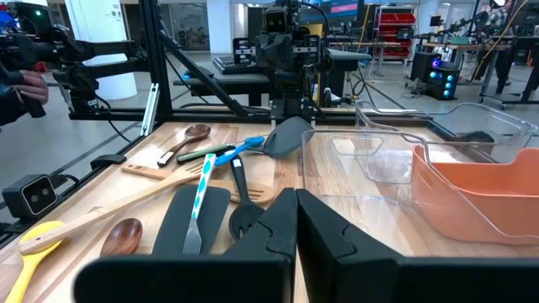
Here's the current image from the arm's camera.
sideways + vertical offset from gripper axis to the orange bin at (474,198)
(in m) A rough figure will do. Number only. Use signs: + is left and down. -0.21, 0.10
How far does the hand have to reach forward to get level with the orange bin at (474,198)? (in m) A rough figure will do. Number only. 0.17
